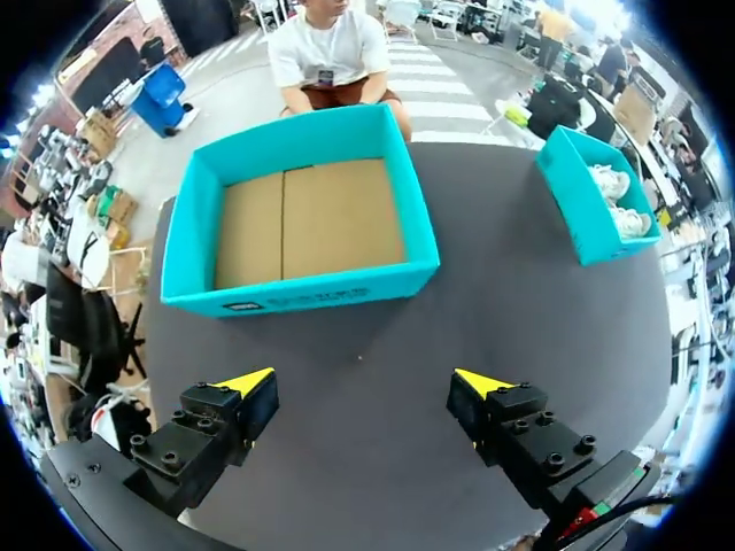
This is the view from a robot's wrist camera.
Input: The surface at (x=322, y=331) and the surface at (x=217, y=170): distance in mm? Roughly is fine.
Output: 383 mm.
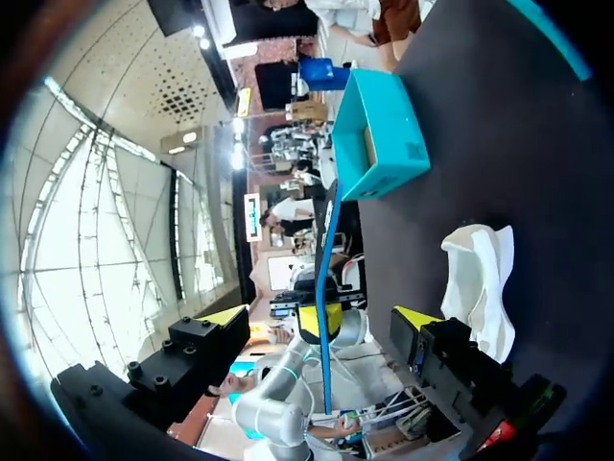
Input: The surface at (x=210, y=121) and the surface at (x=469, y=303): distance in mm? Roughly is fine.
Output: 7377 mm.
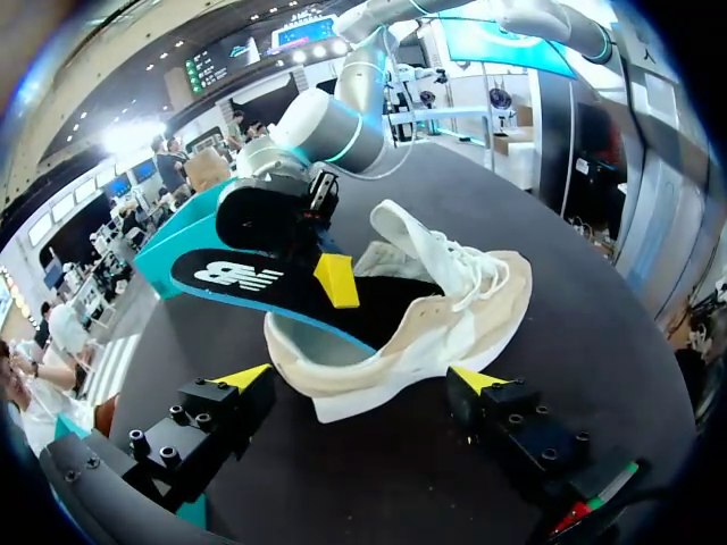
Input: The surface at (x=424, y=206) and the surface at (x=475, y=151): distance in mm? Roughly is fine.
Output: 3526 mm.
